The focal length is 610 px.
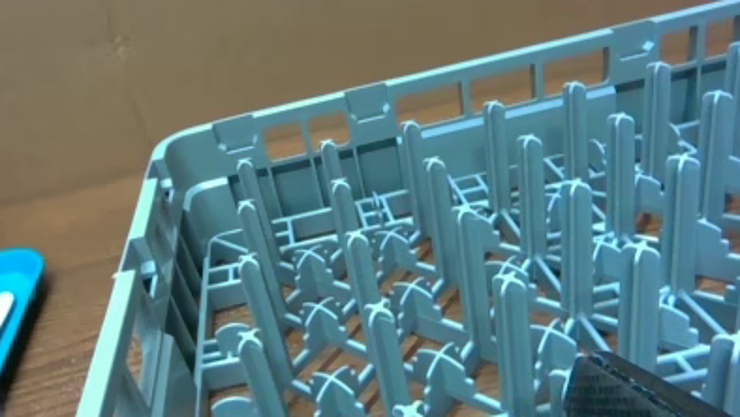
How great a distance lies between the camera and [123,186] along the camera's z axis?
0.592m

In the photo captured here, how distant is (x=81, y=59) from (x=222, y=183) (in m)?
0.243

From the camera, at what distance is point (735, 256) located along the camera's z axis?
347 mm

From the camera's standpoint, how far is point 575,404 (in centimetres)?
10.3

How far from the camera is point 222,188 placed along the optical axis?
430mm

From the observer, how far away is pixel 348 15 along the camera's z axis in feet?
1.878

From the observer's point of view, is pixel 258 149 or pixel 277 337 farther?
pixel 258 149

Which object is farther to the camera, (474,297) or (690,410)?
(474,297)

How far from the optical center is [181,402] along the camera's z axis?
292mm

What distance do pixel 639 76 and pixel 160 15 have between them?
0.403 metres

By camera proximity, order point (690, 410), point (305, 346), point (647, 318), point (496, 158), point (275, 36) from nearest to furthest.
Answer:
point (690, 410), point (647, 318), point (305, 346), point (496, 158), point (275, 36)

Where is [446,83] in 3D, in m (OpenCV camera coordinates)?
(0.051, -0.087, 0.427)

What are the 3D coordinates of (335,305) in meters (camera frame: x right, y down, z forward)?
(-0.023, 0.058, 0.376)

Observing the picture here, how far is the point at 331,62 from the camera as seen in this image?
1.947ft

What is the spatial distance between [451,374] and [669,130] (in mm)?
268

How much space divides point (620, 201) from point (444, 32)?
0.278m

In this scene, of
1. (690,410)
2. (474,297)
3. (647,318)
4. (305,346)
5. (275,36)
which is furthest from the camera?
(275,36)

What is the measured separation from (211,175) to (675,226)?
28.3 cm

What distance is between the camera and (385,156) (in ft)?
1.460

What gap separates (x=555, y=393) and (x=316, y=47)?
402 millimetres

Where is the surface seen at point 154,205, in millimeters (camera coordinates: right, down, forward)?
(-122, -1, 334)

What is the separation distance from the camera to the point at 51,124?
0.574 meters

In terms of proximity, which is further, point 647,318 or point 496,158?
point 496,158
